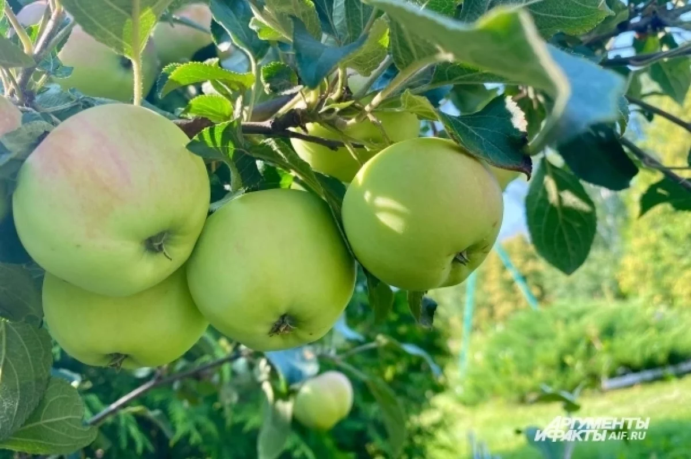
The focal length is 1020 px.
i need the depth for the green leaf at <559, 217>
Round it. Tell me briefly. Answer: Approximately 0.53 m.
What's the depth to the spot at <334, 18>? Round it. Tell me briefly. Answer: Estimated at 0.35 m.
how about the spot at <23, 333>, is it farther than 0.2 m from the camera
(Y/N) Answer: Y
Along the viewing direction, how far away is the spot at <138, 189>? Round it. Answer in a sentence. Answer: It's about 0.31 m away.
